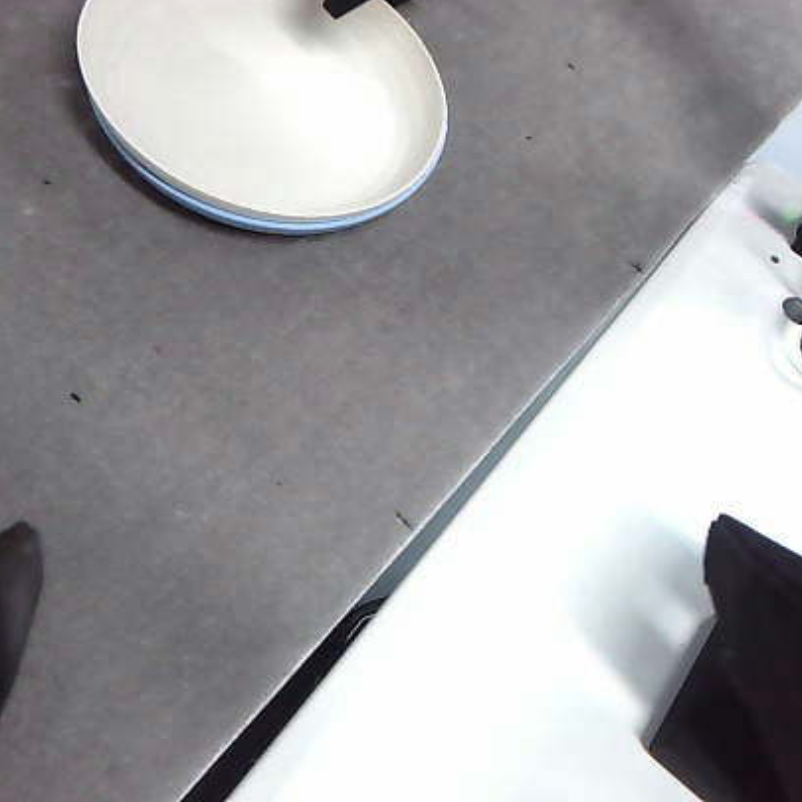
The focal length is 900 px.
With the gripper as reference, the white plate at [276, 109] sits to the left.
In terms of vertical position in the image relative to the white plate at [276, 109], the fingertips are further down.
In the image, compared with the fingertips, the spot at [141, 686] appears lower.
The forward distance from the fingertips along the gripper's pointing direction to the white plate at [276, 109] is 41.1 cm.
